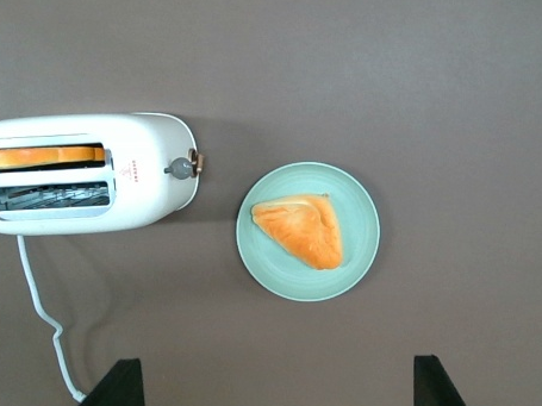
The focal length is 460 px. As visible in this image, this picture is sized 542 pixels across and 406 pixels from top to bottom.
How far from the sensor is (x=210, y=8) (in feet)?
2.052

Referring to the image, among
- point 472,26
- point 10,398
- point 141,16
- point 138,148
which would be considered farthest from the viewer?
point 10,398

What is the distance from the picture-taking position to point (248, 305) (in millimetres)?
688

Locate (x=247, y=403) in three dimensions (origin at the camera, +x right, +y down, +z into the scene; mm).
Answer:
(-36, 308, 713)

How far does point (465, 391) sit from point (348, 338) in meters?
0.199

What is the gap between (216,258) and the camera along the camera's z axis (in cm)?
68.1

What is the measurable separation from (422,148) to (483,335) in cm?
29.7

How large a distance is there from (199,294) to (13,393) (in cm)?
33.5

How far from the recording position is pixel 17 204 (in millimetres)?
525

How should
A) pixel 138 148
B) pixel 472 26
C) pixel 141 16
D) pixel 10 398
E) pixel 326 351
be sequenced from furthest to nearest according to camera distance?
pixel 10 398, pixel 326 351, pixel 141 16, pixel 472 26, pixel 138 148

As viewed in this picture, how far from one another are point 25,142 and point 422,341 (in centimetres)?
58.0

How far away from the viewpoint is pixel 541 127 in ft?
1.995

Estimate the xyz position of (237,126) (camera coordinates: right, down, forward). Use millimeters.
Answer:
(-46, -107, 647)

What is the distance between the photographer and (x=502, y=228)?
635 millimetres

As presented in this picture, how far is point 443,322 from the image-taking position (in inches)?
26.17

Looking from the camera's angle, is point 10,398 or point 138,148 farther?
point 10,398

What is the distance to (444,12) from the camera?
597mm

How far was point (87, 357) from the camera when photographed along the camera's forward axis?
28.50 inches

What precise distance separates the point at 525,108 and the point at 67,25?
0.644 metres

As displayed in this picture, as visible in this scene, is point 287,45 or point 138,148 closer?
point 138,148

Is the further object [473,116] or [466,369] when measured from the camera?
[466,369]

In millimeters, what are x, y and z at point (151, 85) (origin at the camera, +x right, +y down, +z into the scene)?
(-164, -164, 649)

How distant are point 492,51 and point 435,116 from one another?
0.380ft
